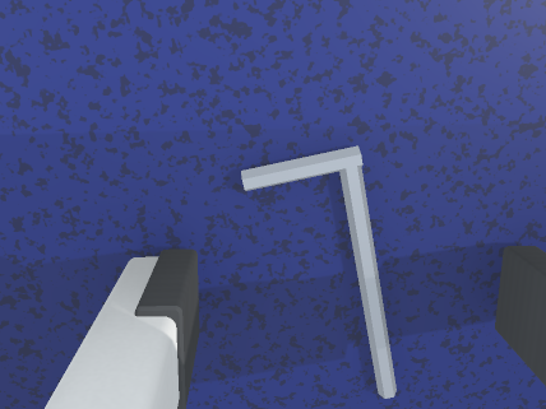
- Can you see whether the spot at [454, 372] or the spot at [133, 175] is farther from the camera?
- The spot at [454, 372].
- Can you estimate how far the spot at [15, 310] is from the hex key at [359, 237]? No need to be exact.
- 73 millimetres.
- Along the viewing direction, how far away is the hex key at [359, 237]? No need to be exact.
- 101 millimetres.
- How much distance lies between the spot at [407, 371] and the spot at [299, 381], point to point? No need to be exact.
- 25 millimetres.
- Estimate the distance between the camera and the spot at [259, 357]. No need to be exact.
- 117 millimetres.
- am i right that the spot at [299, 381] is further from camera than the spot at [129, 42]
- Yes.
